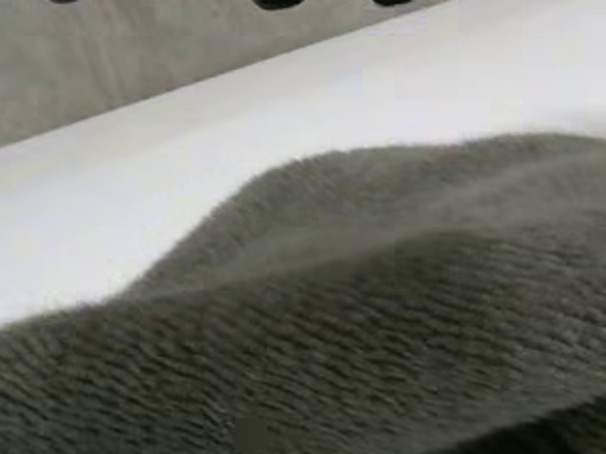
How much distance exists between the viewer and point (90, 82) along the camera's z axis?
715 millimetres

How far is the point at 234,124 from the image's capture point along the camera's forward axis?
59.7cm

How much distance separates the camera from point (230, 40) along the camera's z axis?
75.3 centimetres

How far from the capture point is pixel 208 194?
47.6 cm

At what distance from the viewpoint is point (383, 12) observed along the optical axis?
0.804m

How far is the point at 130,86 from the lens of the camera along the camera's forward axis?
730 millimetres

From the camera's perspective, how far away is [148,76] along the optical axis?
2.407 feet

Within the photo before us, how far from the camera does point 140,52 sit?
724mm

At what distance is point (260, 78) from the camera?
2.326ft
